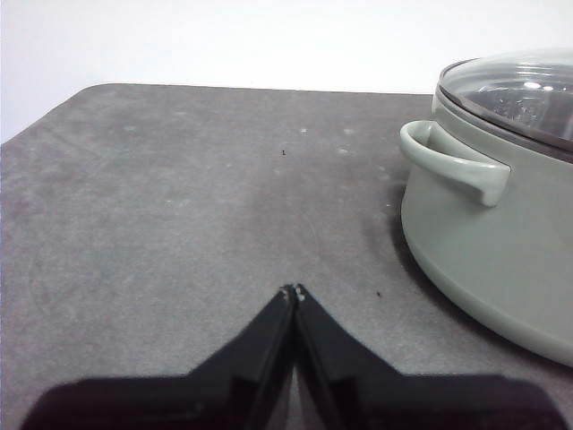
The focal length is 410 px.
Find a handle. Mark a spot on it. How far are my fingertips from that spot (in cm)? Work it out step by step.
Where the fingertips would meet: pixel (292, 297), depth: about 13.3 cm
Handle: pixel (472, 169), depth: about 21.5 cm
Ahead = object depth - fingertip depth = 21.5 - 13.3 = 8.2 cm
Right of the fingertips: about 9.5 cm
Down from the fingertips: about -5.1 cm
Straight-line distance = sqrt(ahead^2 + right^2 + down^2) = sqrt(8.2^2 + 9.5^2 + (-5.1)^2) = 13.5 cm
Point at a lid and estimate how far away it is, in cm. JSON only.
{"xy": [522, 109], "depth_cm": 34.6}
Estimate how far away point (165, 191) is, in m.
0.426
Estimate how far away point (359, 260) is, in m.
0.340
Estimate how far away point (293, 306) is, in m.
0.112
